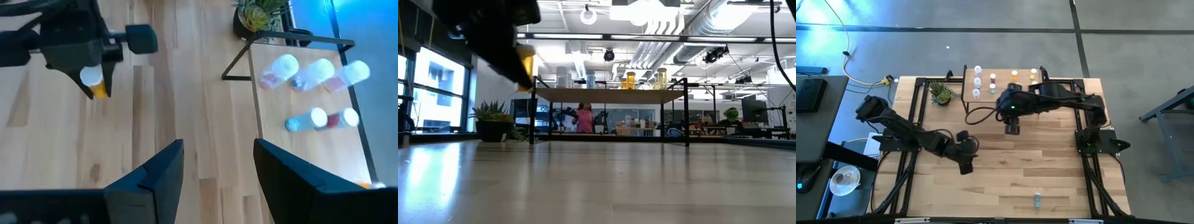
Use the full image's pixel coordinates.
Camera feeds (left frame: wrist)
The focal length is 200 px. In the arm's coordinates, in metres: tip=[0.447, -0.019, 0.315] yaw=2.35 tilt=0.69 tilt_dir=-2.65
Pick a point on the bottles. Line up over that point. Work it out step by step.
Bottles: at (314, 74)
Going straight down, the gripper lands at: (171, 166)
Offset right in the picture ≈ 0.192 m
Offset up in the picture ≈ 0.131 m
Picture right, in the arm's axes = (cos(yaw), sin(yaw)) = (cos(2.35), sin(2.35)) = (-0.703, 0.711)
Picture up, in the arm's axes = (-sin(yaw), cos(yaw)) = (-0.711, -0.703)
Move = offset right × picture right + offset up × picture up = 0.192 × (-0.703, 0.711) + 0.131 × (-0.711, -0.703) = (-0.228, 0.044) m
Target = tip + move = (0.447, -0.019) + (-0.228, 0.044) = (0.219, 0.025) m
Length of the move = √((-0.228)² + 0.044²) = 0.232 m
Already lined up (within 0.02 m)? 0.232 ≥ 0.02, so no
